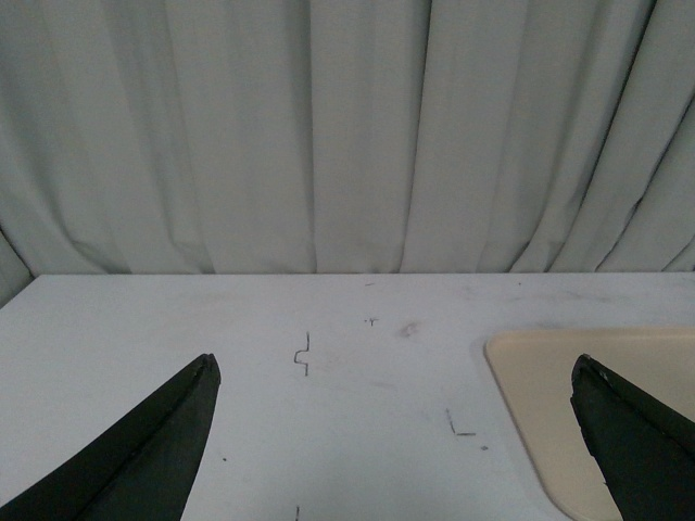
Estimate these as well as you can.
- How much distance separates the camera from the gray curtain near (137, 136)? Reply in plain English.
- That's 18.6 in.
